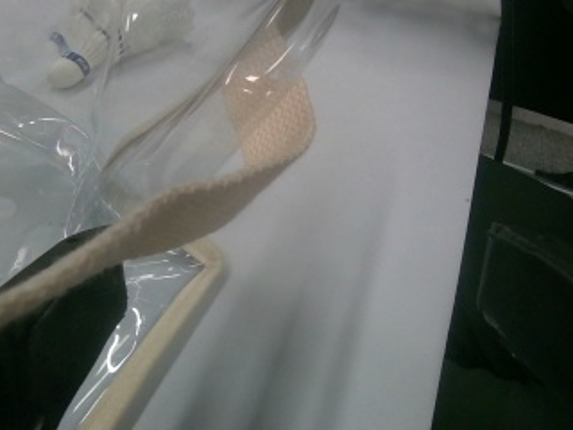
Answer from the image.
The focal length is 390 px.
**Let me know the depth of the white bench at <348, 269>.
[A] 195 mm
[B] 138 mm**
A

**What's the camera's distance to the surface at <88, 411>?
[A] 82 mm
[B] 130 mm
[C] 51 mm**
B

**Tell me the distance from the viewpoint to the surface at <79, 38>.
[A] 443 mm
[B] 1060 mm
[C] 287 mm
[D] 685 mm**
C

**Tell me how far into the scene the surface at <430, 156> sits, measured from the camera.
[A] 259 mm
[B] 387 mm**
A

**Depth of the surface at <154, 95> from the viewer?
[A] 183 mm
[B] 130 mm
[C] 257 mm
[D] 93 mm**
C

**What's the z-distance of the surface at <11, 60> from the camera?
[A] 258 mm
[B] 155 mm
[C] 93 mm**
A

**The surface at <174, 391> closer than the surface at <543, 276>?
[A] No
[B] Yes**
A

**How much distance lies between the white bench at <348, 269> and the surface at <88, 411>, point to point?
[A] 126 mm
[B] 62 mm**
A

